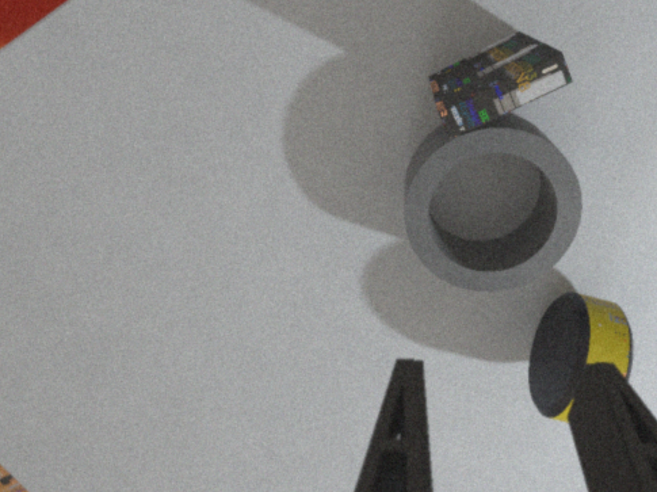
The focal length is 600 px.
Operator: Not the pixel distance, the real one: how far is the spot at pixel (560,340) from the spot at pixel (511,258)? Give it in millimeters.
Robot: 65 millimetres.
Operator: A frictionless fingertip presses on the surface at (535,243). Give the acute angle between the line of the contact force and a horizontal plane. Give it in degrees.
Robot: 1 deg.
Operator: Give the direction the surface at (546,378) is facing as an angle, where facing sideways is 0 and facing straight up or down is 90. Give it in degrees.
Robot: 0 deg.
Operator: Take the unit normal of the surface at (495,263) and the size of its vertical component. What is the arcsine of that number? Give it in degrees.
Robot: 0 deg.
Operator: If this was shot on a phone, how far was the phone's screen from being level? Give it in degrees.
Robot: 25 deg.
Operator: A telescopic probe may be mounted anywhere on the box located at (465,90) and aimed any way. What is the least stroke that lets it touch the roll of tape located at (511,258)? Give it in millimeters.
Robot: 16 millimetres.
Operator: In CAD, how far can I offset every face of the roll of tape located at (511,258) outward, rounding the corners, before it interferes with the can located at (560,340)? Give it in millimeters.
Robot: 33 millimetres.
